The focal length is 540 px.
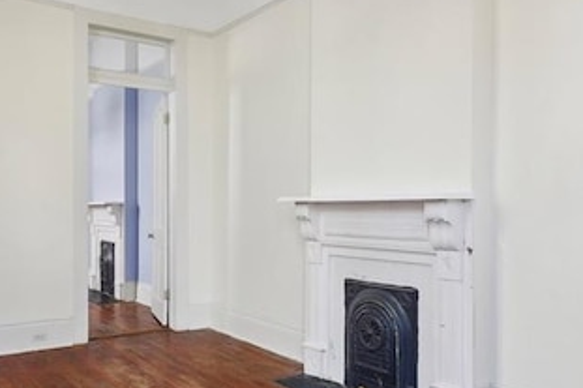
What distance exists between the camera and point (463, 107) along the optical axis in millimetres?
2867

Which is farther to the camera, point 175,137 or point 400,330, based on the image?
point 175,137

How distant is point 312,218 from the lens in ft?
11.9

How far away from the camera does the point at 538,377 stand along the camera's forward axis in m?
2.68

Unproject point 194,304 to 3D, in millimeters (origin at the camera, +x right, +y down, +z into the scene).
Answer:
(-919, 1034, 4871)

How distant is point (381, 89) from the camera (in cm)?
331

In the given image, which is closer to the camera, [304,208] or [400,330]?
[400,330]

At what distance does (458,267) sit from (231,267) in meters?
2.43

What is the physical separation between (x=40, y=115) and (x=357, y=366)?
3025 mm

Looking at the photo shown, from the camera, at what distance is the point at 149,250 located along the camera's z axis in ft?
19.8

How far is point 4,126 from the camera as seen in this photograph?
3.93m

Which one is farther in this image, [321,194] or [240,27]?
[240,27]

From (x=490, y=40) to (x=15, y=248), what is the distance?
11.5 feet

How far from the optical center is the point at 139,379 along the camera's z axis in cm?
338

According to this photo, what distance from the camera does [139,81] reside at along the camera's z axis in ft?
15.9

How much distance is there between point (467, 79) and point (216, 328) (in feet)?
10.3

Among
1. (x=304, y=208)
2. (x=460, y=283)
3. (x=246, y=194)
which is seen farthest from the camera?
(x=246, y=194)

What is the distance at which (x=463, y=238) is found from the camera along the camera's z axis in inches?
110

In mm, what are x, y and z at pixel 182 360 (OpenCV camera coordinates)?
(-815, 1241, 3855)

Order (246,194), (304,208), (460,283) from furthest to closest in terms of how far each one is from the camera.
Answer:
(246,194) → (304,208) → (460,283)

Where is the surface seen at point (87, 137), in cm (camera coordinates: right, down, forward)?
(-171, -46, 434)

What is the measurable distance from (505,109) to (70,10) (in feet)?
11.0

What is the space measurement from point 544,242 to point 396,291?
797 millimetres
